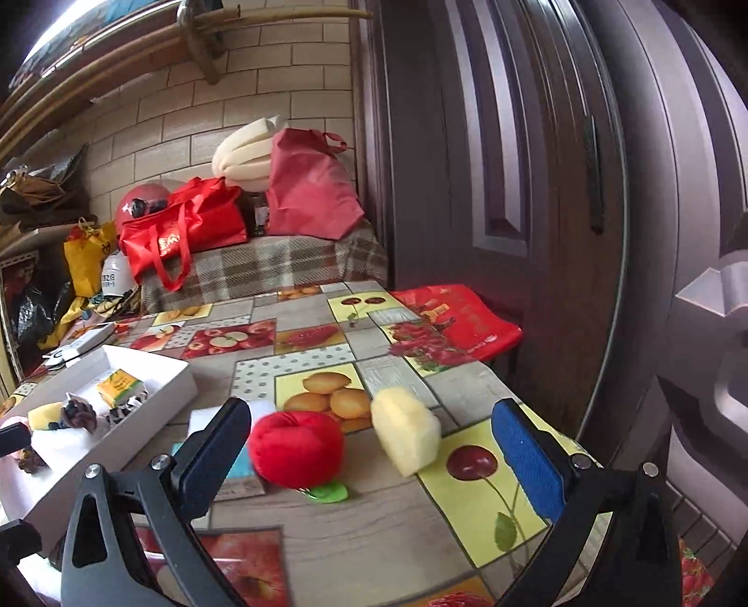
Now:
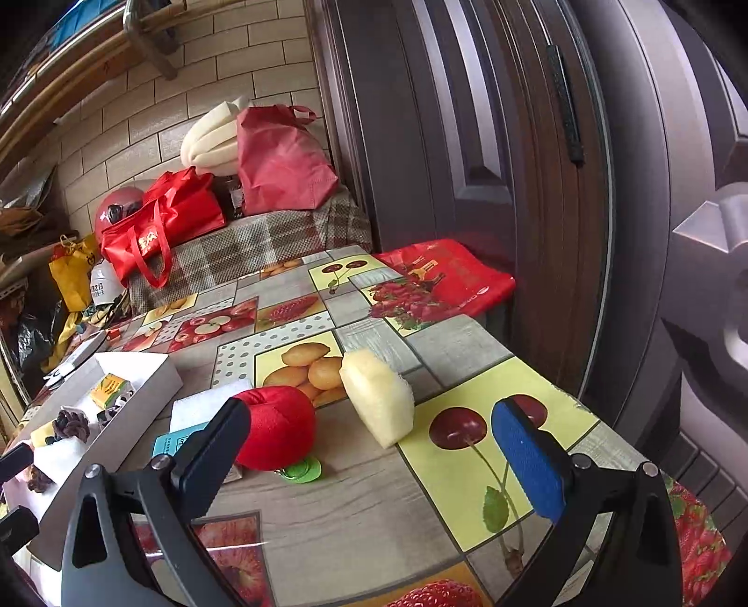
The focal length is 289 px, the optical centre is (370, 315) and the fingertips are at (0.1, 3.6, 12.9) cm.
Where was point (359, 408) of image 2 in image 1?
[386, 438]
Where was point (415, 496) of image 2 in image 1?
[434, 518]
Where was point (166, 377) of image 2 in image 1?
[183, 384]
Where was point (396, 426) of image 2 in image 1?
[423, 456]
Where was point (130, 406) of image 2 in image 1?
[145, 408]
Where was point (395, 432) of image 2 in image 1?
[422, 462]
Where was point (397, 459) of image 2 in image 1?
[416, 486]
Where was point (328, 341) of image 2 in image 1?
[349, 373]
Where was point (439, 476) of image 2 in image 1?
[455, 503]
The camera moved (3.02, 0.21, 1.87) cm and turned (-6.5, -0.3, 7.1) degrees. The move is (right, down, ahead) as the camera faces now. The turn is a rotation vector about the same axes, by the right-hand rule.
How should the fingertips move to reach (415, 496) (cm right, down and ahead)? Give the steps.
In image 1: (434, 518)
Lens distortion: too large to triangulate
Depth by eye ≈ 14.2 cm
Right of the camera ≈ 2.6 cm
Down from the camera ≈ 10.5 cm
Offset = (right, down, depth) - fingertips = (2.6, 10.5, 14.2) - (0.1, 3.6, 12.9) = (2.5, 6.9, 1.3) cm
Would closing now pinch that exact spot? no
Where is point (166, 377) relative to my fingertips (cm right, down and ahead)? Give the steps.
In image 1: (183, 384)
Lens distortion: too large to triangulate
Depth by eye ≈ 25.9 cm
Right of the camera ≈ -22.9 cm
Down from the camera ≈ 6.9 cm
Offset = (right, down, depth) - fingertips = (-22.9, 6.9, 25.9) - (0.1, 3.6, 12.9) = (-23.0, 3.3, 13.0) cm
Would closing now pinch that exact spot? no
